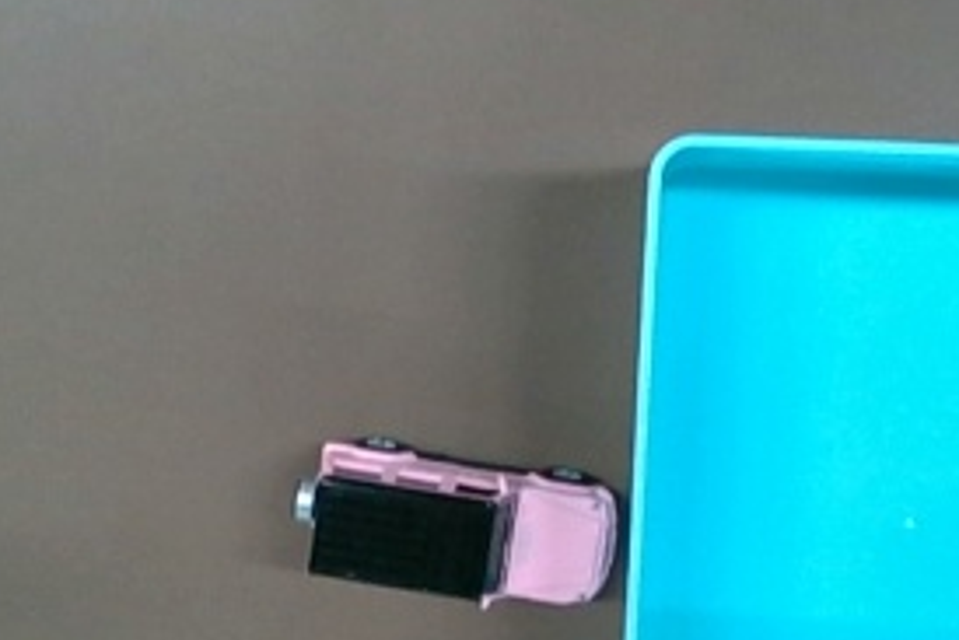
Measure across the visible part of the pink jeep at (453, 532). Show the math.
True size ≈ 5.3 cm
Edge pixels: (444, 594), (464, 462)
Size in the image = sqrt((464 - 444)^2 + (594 - 462)^2) = 134 px
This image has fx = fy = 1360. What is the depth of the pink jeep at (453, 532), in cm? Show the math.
Depth = focal length * true size / size in the image = 1360 * 5.3 / 134 = 53.8 cm
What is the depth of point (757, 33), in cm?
54.4
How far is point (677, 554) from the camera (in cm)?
57.6
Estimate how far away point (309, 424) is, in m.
0.58
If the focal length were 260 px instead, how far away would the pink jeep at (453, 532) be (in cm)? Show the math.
Depth = focal length * true size / size in the image = 260 * 5.3 / 134 = 10.3 cm
